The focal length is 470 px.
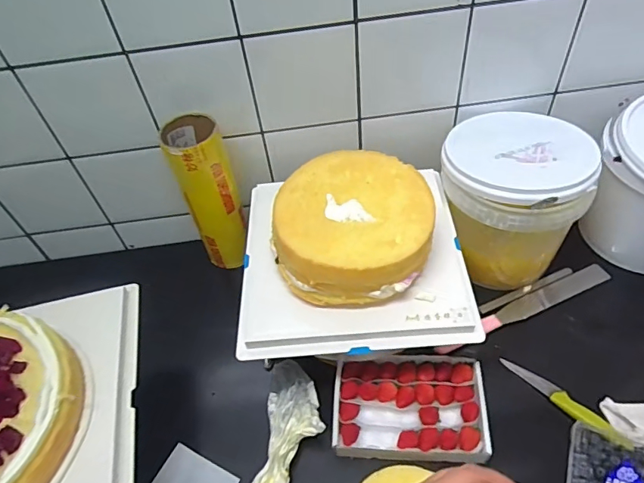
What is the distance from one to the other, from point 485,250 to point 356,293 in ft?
0.912

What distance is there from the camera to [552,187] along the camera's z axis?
598mm

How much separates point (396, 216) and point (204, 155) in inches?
10.83

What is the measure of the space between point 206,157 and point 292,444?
39.7cm

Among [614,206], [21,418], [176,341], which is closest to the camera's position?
[21,418]

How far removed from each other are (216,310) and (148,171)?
343 mm

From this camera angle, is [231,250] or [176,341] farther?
[176,341]

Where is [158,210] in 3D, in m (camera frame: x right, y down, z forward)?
(-0.349, -0.067, 1.005)

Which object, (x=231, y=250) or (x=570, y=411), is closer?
(x=570, y=411)

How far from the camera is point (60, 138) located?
701mm

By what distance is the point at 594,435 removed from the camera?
576mm

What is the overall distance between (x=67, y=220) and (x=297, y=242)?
0.704 meters

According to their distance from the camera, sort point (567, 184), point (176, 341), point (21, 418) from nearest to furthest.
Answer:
point (21, 418), point (567, 184), point (176, 341)

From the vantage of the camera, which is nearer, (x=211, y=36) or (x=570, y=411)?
(x=570, y=411)

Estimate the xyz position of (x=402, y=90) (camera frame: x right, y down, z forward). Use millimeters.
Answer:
(151, -284, 888)

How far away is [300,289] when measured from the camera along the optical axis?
57.4cm

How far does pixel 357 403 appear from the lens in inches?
24.88

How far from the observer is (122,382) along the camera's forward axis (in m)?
0.549

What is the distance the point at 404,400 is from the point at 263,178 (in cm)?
39.9

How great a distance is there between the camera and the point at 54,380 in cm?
48.8

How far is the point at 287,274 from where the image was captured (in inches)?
22.64

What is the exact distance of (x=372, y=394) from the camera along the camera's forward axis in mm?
638

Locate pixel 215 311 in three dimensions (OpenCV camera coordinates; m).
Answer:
(-0.243, 0.160, 1.073)
